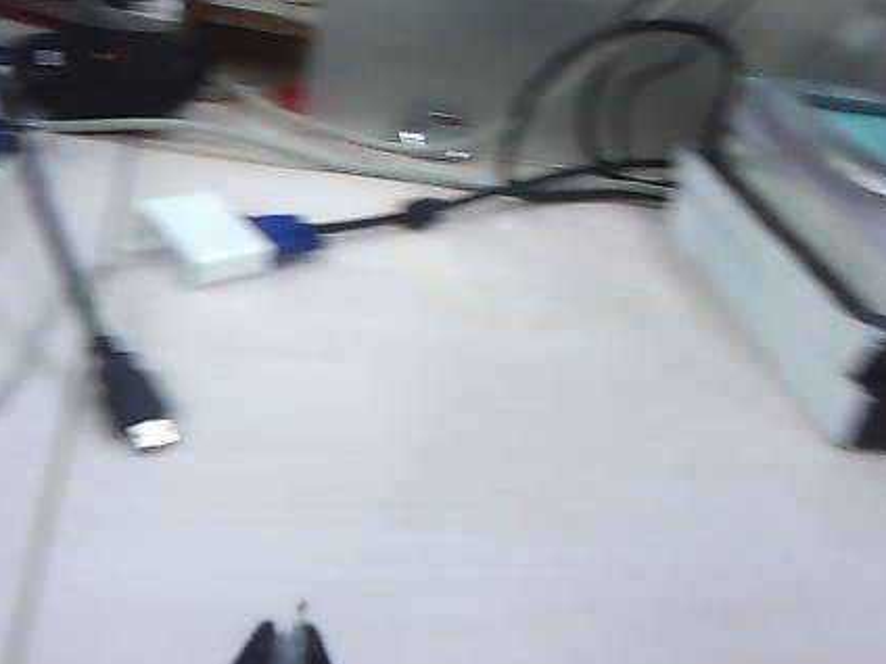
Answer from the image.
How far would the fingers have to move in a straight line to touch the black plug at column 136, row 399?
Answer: roughly 247 millimetres
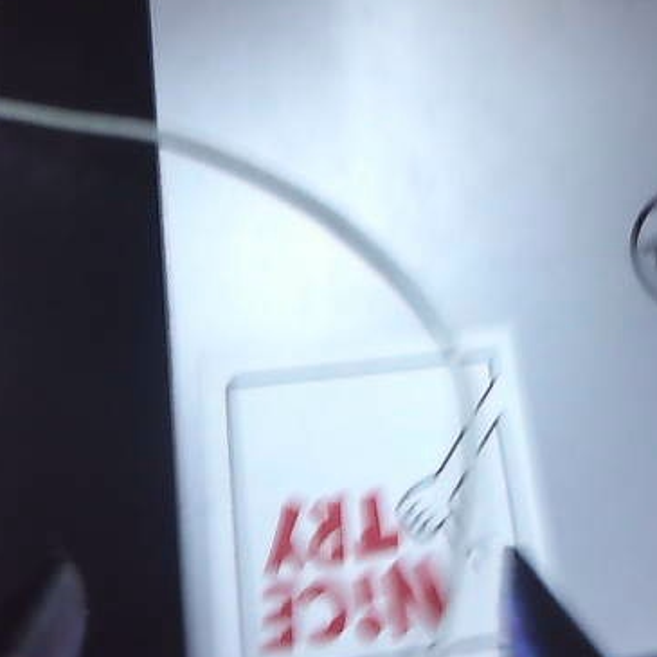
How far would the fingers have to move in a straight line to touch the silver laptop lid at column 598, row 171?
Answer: roughly 195 millimetres
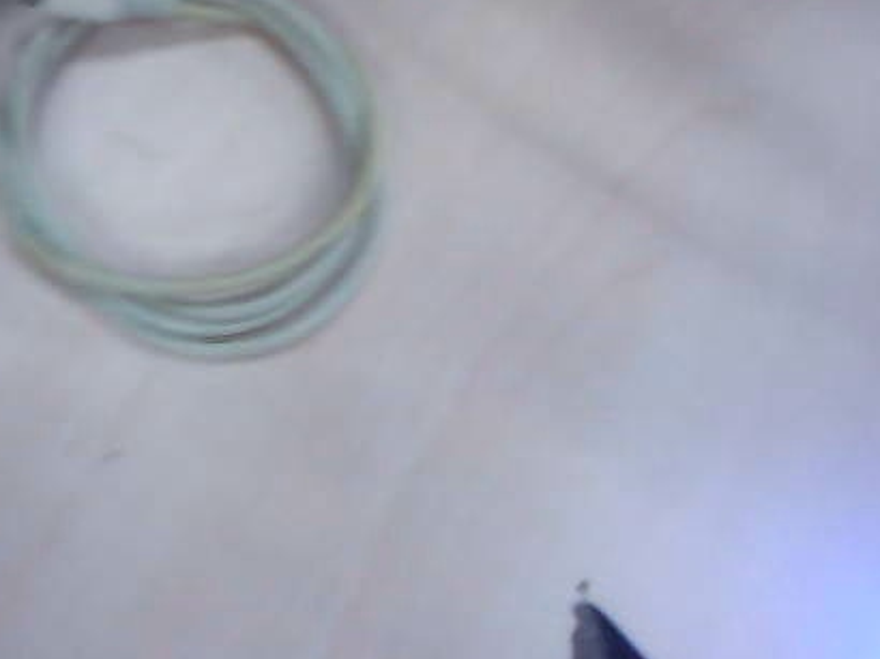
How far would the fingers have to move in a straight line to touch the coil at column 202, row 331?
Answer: roughly 105 millimetres
